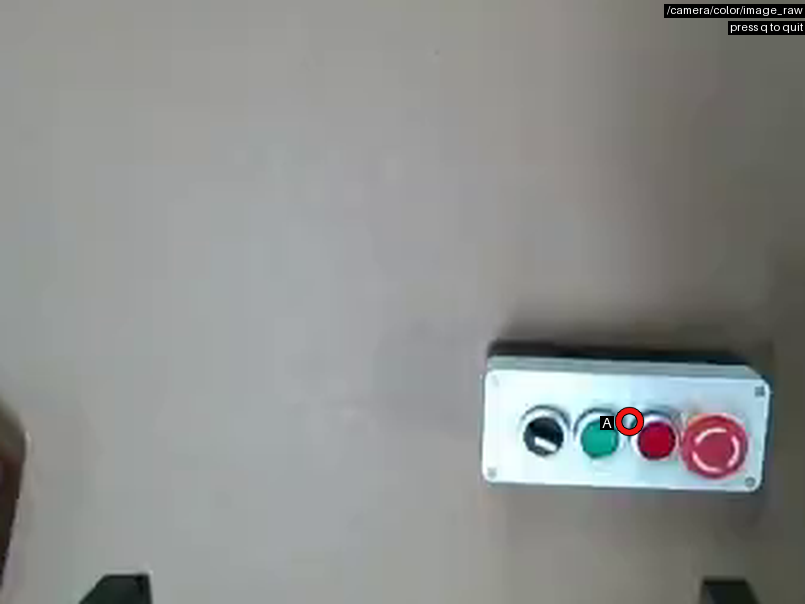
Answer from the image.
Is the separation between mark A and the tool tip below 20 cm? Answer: no
